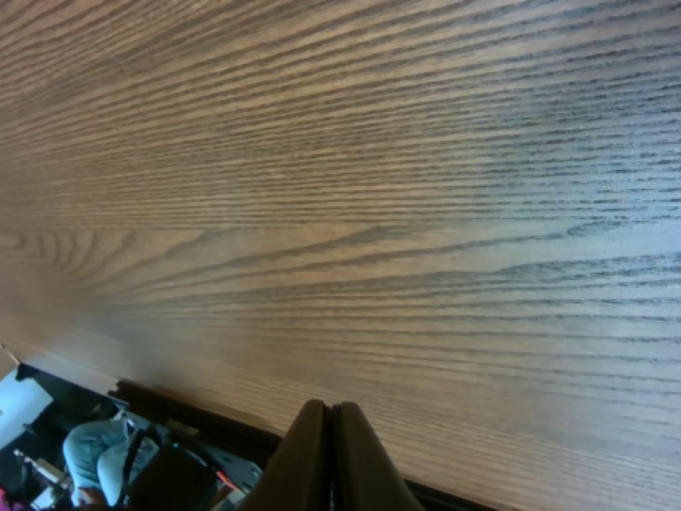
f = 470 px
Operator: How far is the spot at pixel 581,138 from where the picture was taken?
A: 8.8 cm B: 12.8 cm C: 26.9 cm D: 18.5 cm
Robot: B: 12.8 cm
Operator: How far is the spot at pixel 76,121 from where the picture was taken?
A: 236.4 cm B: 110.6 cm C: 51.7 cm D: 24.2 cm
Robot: D: 24.2 cm
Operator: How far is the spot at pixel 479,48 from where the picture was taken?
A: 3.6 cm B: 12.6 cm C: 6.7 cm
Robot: B: 12.6 cm
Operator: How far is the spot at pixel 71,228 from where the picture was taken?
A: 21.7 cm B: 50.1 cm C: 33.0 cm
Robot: C: 33.0 cm
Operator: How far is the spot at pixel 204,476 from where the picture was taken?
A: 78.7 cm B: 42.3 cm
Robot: B: 42.3 cm
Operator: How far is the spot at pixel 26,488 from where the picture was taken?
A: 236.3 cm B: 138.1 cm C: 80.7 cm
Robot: A: 236.3 cm
